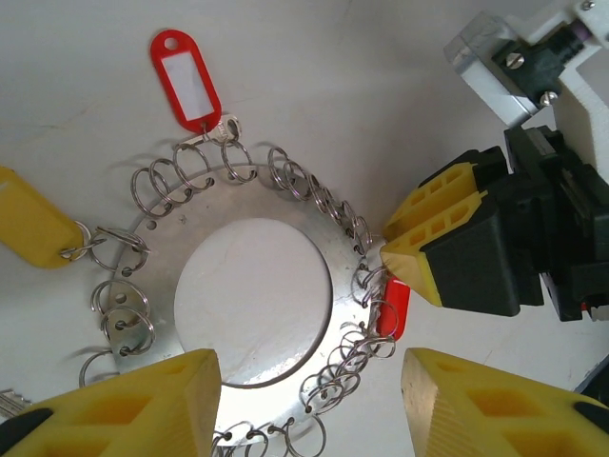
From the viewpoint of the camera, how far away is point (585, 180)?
0.474 ft

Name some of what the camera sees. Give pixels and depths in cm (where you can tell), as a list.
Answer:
- yellow tag [33,219]: 14.1 cm
- keyring [239,195]

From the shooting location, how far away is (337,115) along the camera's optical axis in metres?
0.220

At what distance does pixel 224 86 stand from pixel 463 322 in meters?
0.222

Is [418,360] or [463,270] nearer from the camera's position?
[418,360]

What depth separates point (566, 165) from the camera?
161 millimetres

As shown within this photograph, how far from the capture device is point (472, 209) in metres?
0.166

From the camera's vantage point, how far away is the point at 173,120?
0.571 feet

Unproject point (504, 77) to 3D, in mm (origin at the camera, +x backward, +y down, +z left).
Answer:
(-140, -57, -75)

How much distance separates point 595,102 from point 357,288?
14.0 cm

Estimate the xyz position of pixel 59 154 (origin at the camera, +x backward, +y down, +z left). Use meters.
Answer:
(-0.151, -0.030, 0.100)

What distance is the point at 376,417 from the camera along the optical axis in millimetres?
225

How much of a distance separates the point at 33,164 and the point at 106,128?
31 mm

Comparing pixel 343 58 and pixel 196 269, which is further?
pixel 343 58

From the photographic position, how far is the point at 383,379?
0.229 m

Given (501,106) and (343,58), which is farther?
(343,58)

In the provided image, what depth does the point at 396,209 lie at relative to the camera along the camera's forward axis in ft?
0.785

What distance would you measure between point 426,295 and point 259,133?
119 mm
